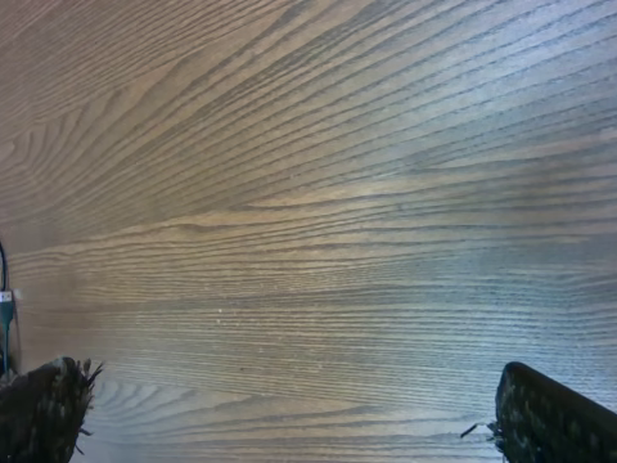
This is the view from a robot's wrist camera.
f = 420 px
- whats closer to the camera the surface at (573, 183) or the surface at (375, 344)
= surface at (573, 183)
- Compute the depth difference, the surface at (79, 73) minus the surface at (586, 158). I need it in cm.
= 15.6
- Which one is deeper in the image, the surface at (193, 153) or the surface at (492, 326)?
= surface at (193, 153)
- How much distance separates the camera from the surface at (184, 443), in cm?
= 42.1
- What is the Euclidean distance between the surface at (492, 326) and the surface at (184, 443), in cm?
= 33.0
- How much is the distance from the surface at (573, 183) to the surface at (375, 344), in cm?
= 15.8
